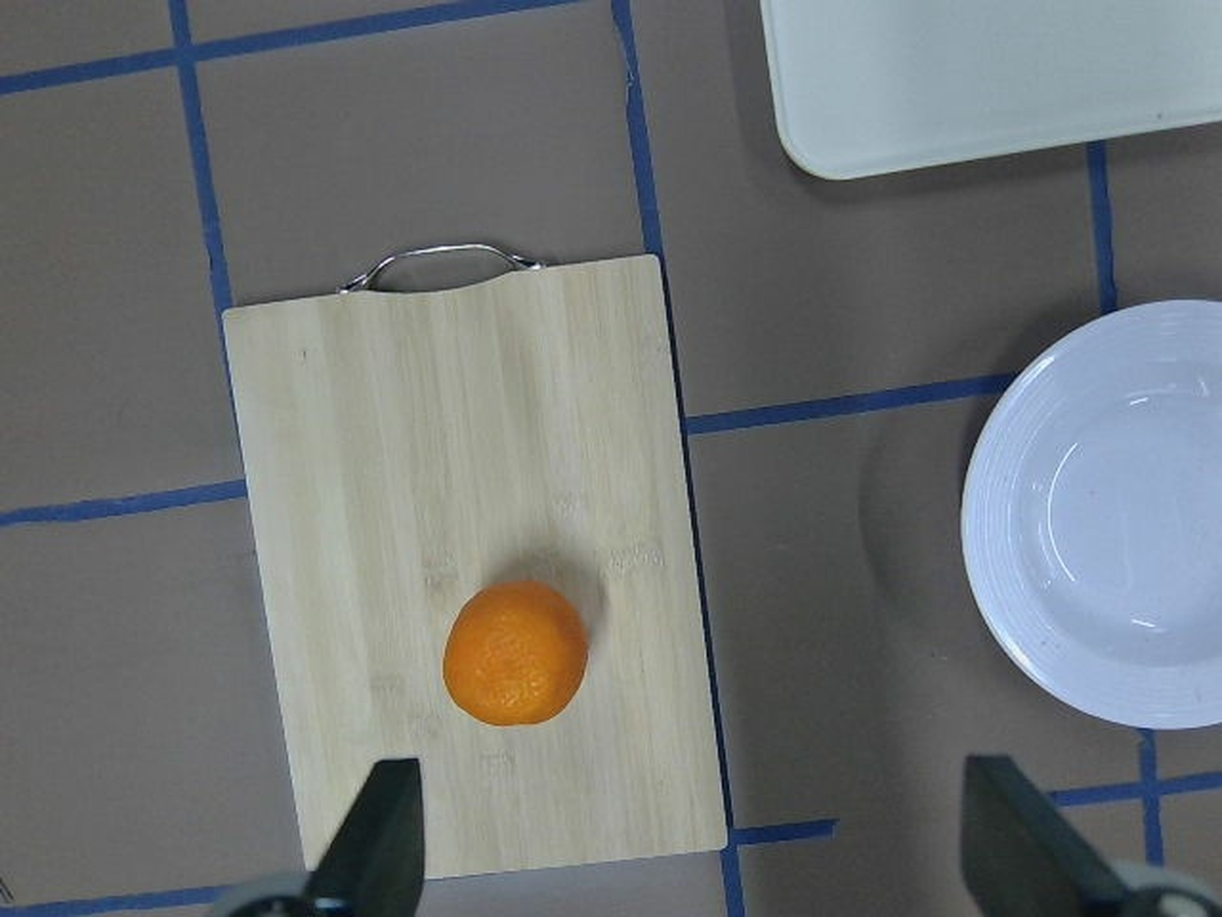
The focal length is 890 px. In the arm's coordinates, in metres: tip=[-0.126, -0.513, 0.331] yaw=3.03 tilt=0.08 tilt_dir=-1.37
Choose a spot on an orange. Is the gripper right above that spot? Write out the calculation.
Orange: at (518, 656)
Where the gripper would land: (659, 547)
Offset right in the image ~ -0.069 m
Offset up in the image ~ -0.042 m
Image right, in the arm's axes = (cos(yaw), sin(yaw)) = (cos(3.03), sin(3.03)) = (-0.994, 0.111)
Image up, in the arm's axes = (-sin(yaw), cos(yaw)) = (-0.111, -0.994)
Move = offset right * image right + offset up * image up = -0.069 * (-0.994, 0.111) + (-0.042) * (-0.111, -0.994) = (0.073, 0.034) m
Target = tip + move = (-0.126, -0.513) + (0.073, 0.034) = (-0.053, -0.479) m
Distance to move = sqrt(0.073**2 + 0.034**2) = 0.081 m
Lined up (within 0.02 m)? 0.081 >= 0.02, so no
